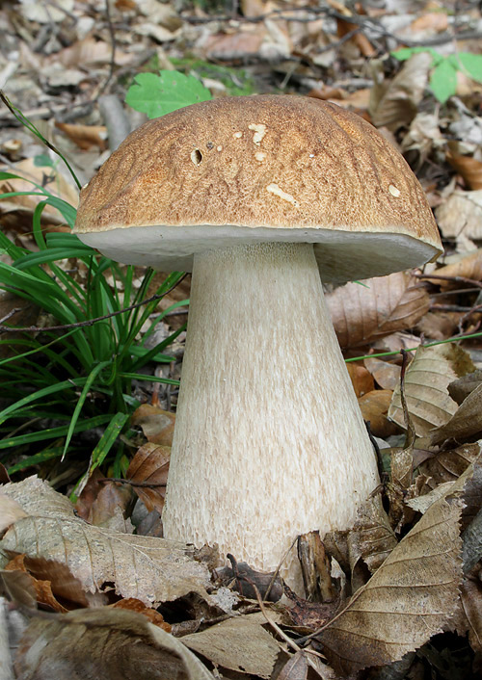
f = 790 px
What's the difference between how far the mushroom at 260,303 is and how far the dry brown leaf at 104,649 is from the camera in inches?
Approximately 2.6 inches.
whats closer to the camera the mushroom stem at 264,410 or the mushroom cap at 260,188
The mushroom cap.
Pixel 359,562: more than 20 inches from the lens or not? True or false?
False.
